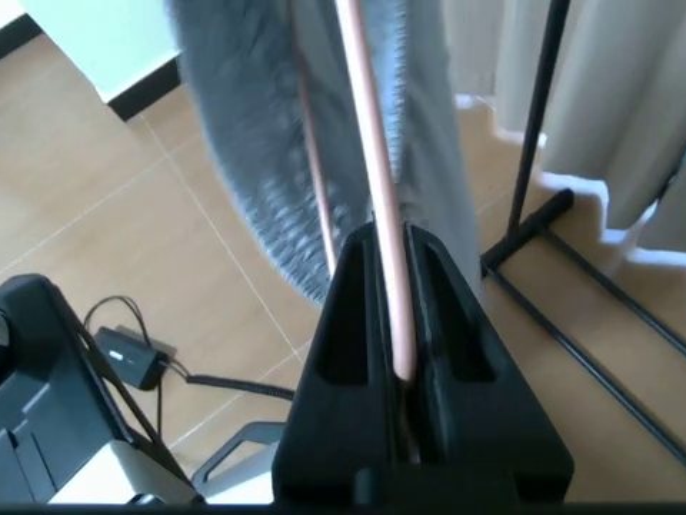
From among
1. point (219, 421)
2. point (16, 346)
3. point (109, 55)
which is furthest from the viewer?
point (109, 55)

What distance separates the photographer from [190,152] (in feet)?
4.773

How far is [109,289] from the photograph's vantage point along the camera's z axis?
1.345 meters

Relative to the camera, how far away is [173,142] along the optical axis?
4.895ft

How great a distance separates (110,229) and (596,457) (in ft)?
4.606

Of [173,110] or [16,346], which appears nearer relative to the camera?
[16,346]

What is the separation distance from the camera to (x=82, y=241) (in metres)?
1.447

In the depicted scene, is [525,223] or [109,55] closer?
[525,223]

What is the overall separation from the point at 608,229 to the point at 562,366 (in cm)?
33.2

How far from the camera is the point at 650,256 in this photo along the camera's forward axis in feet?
3.181

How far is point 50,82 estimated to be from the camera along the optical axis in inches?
70.69

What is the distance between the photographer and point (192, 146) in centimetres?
146.4

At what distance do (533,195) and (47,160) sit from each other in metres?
1.592

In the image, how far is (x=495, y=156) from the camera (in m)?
1.166

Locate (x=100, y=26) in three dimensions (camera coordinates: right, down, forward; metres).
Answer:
(-0.738, -0.704, 1.421)

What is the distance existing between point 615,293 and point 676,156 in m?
0.295

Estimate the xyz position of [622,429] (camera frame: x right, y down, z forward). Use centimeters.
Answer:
(53.8, 33.2, 86.8)

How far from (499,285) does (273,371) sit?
0.565m

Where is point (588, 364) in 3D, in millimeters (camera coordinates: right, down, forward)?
(500, 217, 925)

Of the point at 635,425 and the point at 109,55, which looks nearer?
the point at 635,425

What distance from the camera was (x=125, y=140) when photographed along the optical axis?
155.7 centimetres

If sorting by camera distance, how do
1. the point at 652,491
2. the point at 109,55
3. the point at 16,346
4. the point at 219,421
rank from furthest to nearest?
the point at 109,55, the point at 219,421, the point at 652,491, the point at 16,346

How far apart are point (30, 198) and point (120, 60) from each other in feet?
1.826
